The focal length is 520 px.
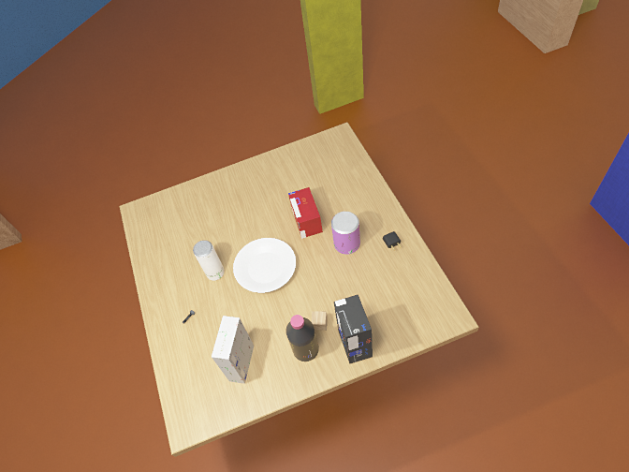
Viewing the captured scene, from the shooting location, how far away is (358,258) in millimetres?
1432

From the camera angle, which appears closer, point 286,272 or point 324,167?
point 286,272

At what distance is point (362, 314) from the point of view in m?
1.155

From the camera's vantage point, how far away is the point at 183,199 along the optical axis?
1621 mm

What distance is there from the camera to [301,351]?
122.7 cm

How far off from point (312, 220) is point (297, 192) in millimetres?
108

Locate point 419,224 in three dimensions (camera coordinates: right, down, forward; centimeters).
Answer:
(50.6, -5.6, 250.7)

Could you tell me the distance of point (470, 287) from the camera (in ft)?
7.532

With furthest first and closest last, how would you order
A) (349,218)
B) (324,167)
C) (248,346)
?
1. (324,167)
2. (349,218)
3. (248,346)

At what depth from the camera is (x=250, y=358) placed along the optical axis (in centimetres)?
129.5

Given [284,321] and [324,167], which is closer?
[284,321]

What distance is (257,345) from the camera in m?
1.320

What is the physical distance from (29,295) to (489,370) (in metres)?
2.168

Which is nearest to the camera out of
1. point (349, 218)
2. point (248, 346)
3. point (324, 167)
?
point (248, 346)

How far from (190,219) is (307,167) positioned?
40.2 centimetres

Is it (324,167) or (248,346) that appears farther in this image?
(324,167)

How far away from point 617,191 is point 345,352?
5.390ft

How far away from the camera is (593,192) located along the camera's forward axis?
250.6 centimetres

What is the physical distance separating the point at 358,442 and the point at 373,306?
2.871 feet

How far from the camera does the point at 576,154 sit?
2.642m

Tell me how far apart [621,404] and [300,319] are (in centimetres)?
148.7

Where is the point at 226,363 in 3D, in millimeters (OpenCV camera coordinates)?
(-198, 288, 1156)

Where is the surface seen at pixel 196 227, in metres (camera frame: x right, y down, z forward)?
(-0.360, -0.027, 1.553)
